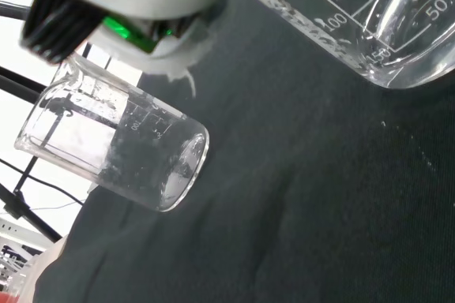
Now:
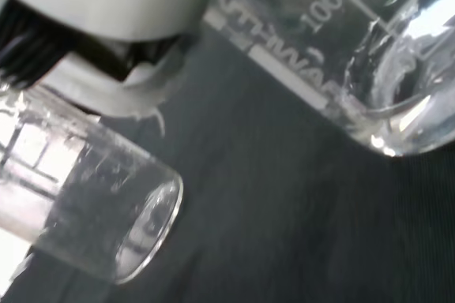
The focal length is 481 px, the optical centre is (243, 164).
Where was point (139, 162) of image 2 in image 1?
[174, 119]
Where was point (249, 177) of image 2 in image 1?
[254, 138]
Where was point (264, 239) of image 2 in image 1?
[256, 192]
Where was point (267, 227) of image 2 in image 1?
[259, 183]
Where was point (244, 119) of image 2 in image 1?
[258, 82]
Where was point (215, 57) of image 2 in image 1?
[245, 9]
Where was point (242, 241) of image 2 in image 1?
[243, 190]
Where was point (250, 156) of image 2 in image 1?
[257, 119]
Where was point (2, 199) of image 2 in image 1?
[72, 151]
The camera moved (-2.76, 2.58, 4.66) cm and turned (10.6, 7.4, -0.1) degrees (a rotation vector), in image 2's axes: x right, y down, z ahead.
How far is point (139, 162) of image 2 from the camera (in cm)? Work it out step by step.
In image 1: (174, 119)
Lens distortion: small
Corrected for the turn = (174, 119) rotated by (-10.6, -7.4, 0.1) degrees = (109, 208)
Shift in y = 208 - 162 = 46 px
Pixels from centre = 208 - 164 = 44 px
Depth = (focal length × move down - pixels from centre × move ahead) / shift = (481 × 2.58 - 44 × 4.66) / 46 = (1240.98 - 205.04) / 46 = 1035.94 / 46 = 22.5 cm
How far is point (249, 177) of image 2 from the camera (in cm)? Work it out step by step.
In image 1: (254, 138)
Lens distortion: small
Corrected for the turn = (254, 138) rotated by (-10.6, -7.4, 0.1) degrees = (191, 228)
Shift in x = 191 - 249 = -58 px
Pixels from centre = 191 - 243 = -52 px
Depth = (focal length × move right - pixels from centre × move ahead) / shift = (481 × (-2.76) - (-52) × 4.66) / (-58) = (-1327.56 - (-242.32)) / (-58) = -1085.24 / (-58) = 18.7 cm
